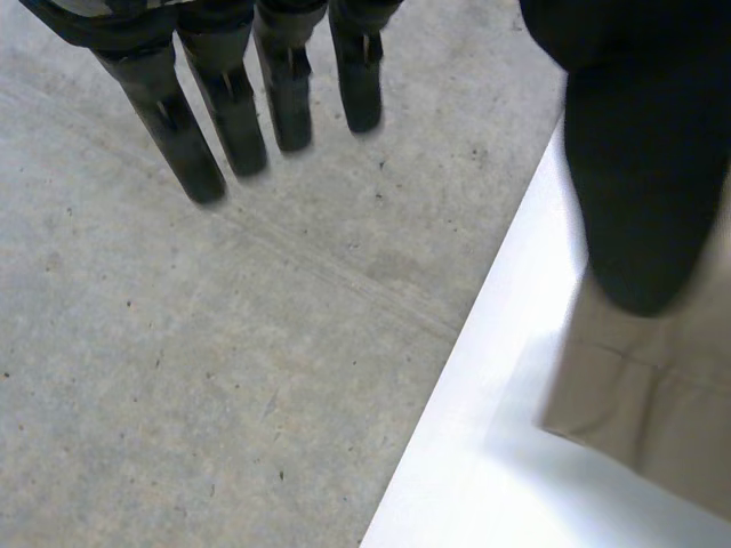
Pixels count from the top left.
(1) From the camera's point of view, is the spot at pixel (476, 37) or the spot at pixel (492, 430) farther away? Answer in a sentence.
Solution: Between the spot at pixel (476, 37) and the spot at pixel (492, 430), the one that lies farther from the camera is the spot at pixel (476, 37).
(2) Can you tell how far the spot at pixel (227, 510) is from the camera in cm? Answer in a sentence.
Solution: In this image, the depth of the spot at pixel (227, 510) is roughly 42 centimetres.
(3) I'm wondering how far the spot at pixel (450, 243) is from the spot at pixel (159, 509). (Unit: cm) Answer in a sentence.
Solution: From the spot at pixel (159, 509) to the spot at pixel (450, 243) it is 40 centimetres.
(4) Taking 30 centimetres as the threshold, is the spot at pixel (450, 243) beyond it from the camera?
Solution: yes
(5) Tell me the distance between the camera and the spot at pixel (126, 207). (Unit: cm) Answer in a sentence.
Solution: The spot at pixel (126, 207) has a depth from the camera of 47 centimetres.
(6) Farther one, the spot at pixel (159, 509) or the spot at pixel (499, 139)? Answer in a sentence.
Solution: Of the pair the spot at pixel (159, 509) and the spot at pixel (499, 139), the one farther out is the spot at pixel (499, 139).
